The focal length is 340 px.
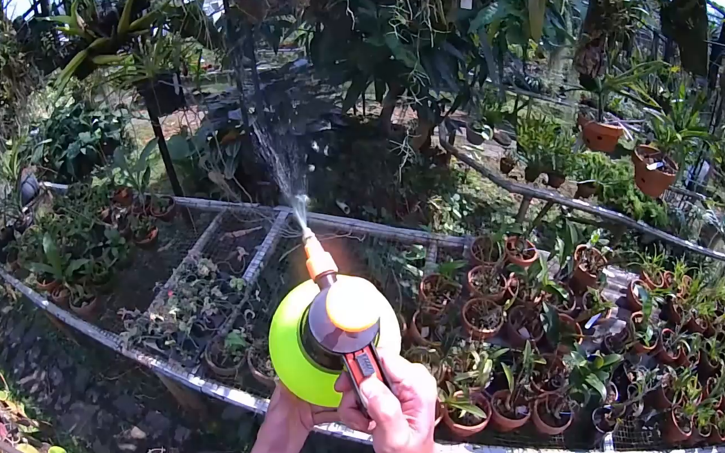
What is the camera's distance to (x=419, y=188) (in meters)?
2.442

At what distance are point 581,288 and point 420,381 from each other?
1135mm

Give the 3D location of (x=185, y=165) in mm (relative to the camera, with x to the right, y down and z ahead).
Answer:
(-1390, -523, 2460)

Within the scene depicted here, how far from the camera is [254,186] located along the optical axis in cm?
205.7

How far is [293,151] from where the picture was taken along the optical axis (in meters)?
2.141

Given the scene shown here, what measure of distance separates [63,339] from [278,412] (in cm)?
209.3

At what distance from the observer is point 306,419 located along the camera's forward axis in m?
0.416

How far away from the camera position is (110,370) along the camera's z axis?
4.463ft

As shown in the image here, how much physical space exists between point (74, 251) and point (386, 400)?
1.673m

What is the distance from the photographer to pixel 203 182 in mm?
2340

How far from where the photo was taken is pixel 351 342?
0.749 feet

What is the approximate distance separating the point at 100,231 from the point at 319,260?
5.133 ft

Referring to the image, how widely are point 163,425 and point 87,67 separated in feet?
4.918

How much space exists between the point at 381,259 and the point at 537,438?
1.012 metres

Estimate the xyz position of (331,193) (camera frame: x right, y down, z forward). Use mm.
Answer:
(-209, -226, 2351)

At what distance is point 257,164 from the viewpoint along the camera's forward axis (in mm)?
2041

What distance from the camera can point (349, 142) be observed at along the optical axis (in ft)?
7.918

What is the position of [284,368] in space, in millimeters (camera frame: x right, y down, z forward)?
(-79, 144, 323)
